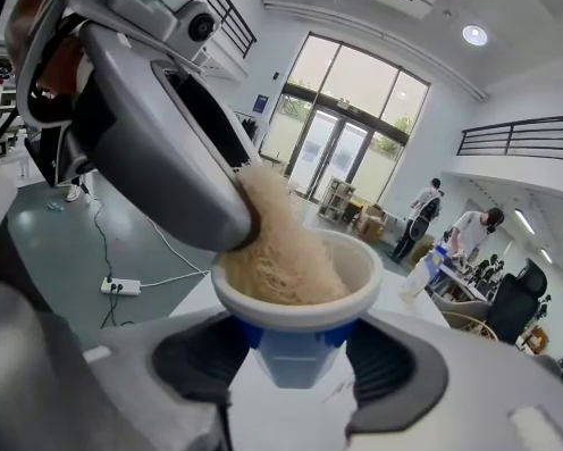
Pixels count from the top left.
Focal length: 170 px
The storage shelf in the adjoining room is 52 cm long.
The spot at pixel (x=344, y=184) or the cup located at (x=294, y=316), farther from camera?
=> the spot at pixel (x=344, y=184)
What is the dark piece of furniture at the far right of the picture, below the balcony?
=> An office chair
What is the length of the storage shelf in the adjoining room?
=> The storage shelf in the adjoining room is 52 cm long.
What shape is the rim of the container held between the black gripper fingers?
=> The rim of the container is round.
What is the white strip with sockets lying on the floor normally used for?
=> Supplying power to electrical devices
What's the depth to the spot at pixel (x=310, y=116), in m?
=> about 3.67m
